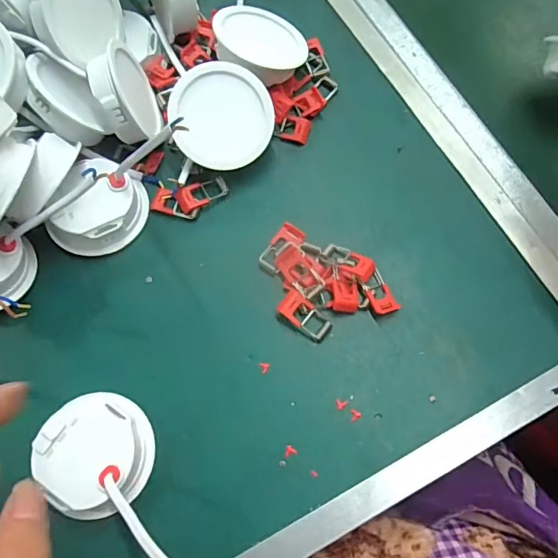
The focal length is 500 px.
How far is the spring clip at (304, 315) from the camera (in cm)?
32.8
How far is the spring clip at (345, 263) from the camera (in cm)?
33.8
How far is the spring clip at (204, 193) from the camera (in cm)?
35.9
